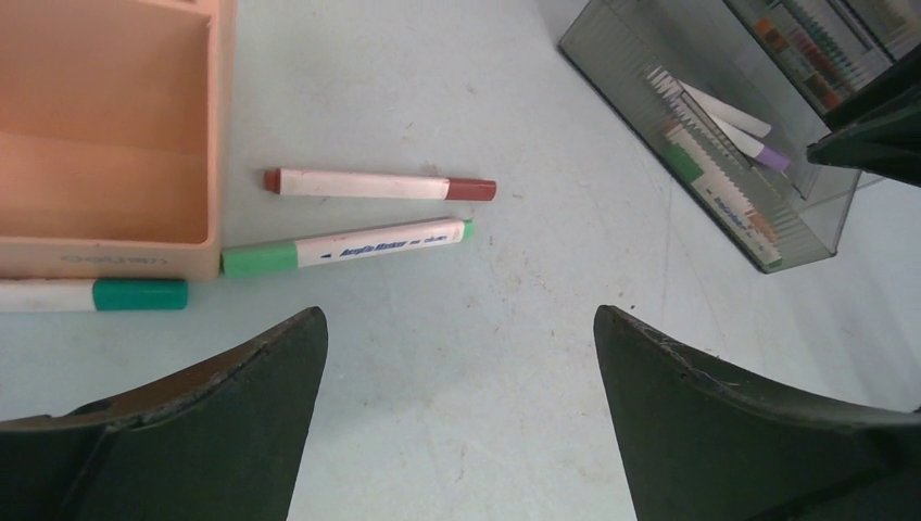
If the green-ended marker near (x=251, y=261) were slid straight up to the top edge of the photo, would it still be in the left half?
yes
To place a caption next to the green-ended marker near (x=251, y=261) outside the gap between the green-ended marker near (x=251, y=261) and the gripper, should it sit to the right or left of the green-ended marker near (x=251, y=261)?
left
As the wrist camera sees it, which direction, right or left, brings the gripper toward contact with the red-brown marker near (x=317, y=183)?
left
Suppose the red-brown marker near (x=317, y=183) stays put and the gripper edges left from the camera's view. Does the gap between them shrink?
yes
